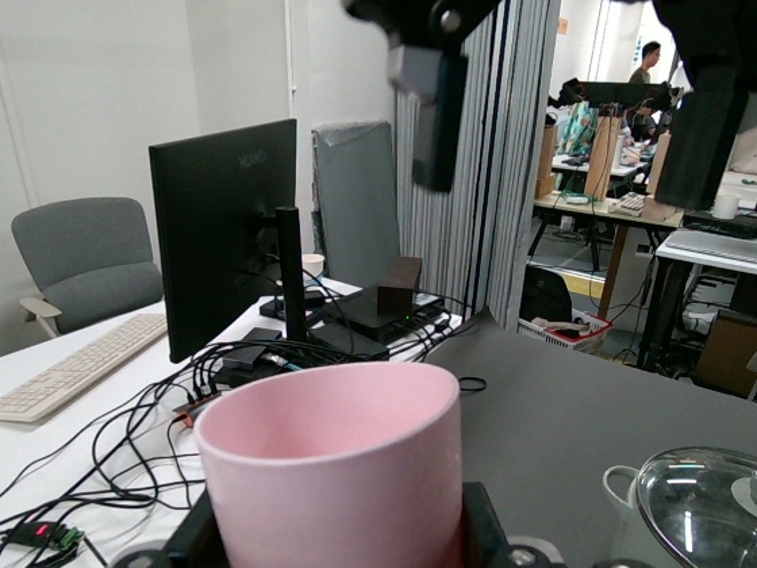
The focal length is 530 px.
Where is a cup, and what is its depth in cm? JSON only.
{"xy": [338, 514], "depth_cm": 11.0}
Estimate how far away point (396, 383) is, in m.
0.162
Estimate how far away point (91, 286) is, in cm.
187.3
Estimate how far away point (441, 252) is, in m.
2.626
